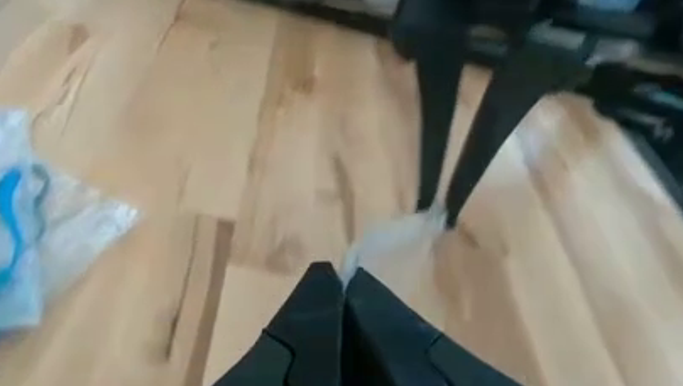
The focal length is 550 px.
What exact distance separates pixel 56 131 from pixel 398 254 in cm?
21.8

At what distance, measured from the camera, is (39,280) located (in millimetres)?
232

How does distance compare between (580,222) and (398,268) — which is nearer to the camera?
(398,268)

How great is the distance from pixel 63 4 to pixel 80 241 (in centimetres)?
26.8

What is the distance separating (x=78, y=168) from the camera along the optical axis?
29.6 centimetres

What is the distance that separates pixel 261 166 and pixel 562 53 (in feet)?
0.657

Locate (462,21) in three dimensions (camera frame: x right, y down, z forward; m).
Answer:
(0.043, -0.062, 0.204)

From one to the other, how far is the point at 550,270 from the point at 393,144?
14.1 centimetres

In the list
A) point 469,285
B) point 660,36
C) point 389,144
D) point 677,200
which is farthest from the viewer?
point 677,200

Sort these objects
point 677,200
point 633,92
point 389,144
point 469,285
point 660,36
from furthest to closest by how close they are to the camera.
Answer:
point 633,92 → point 677,200 → point 389,144 → point 469,285 → point 660,36

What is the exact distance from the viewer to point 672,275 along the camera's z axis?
0.409m

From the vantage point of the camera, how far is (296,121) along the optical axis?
16.03 inches

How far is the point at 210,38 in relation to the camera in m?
0.464

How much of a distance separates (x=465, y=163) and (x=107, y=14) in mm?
354

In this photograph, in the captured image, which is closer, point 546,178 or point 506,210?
point 506,210

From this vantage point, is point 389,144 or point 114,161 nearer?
point 114,161

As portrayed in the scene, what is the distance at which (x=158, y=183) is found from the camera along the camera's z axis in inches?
12.14

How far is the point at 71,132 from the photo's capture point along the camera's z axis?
1.039ft

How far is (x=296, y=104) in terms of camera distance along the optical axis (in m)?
0.424

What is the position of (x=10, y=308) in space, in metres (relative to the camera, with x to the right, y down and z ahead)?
(-0.135, 0.047, 0.210)

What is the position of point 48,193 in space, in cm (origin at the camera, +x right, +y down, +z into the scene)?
(-15.4, 0.0, 27.4)

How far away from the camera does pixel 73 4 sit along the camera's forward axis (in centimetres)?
43.5
